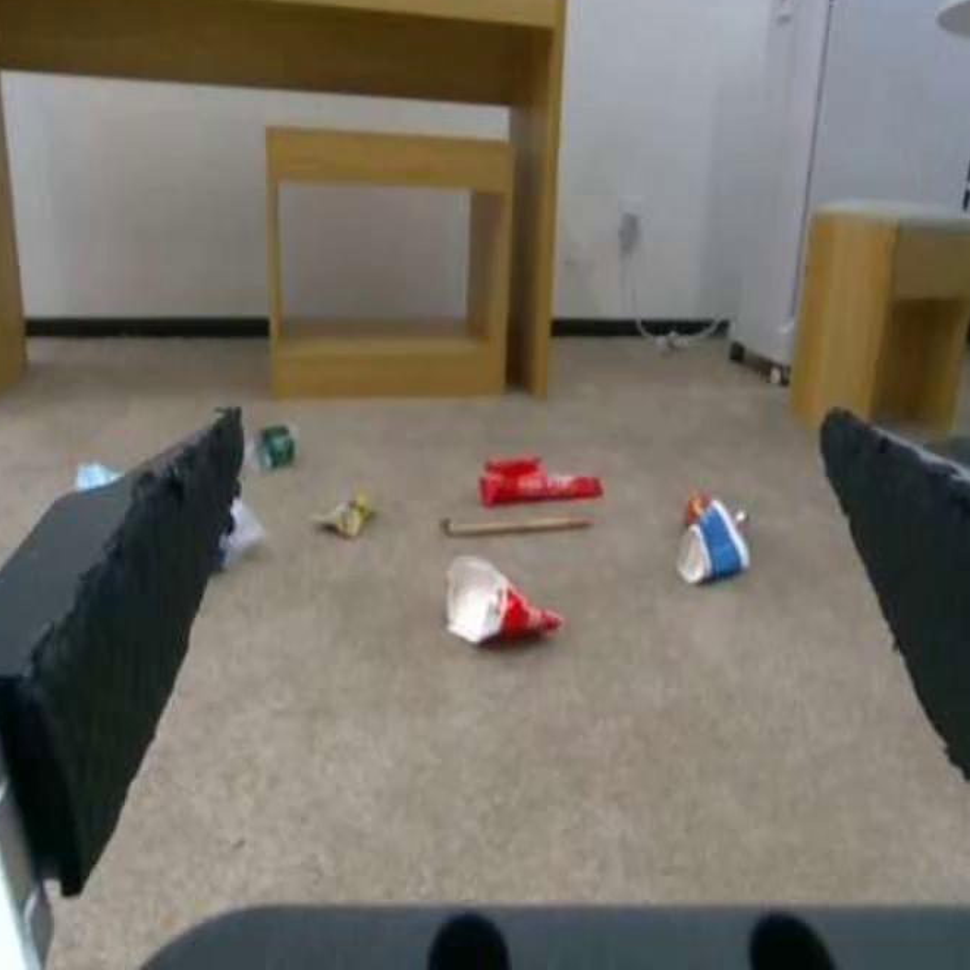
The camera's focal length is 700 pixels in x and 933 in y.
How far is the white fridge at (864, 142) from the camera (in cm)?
198.8
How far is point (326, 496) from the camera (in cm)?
126.3
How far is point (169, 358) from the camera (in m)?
1.973
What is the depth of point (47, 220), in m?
2.065
